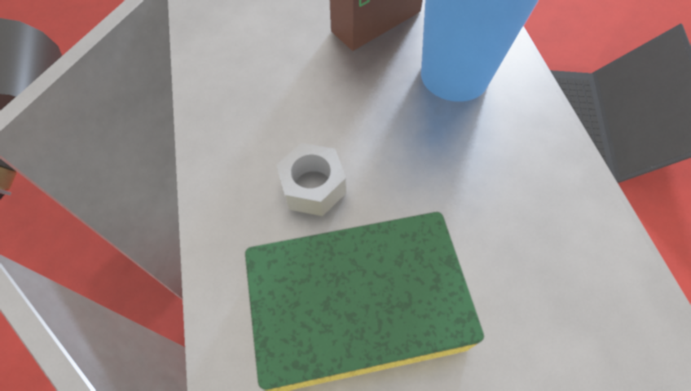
Quick one: depth of the nut at [310, 163]? I need it in centimeters.
Answer: It's about 28.3 centimeters away.
Not the pixel distance, the real one: how far is the surface at [578, 245] from the sponge at [358, 301]? I need it in centimeters.
Answer: It comes to 14.6 centimeters.
How far does the nut at [310, 163] sit from the surface at [265, 137]? I need it in centimeters.
Answer: About 4.5 centimeters, straight-line.
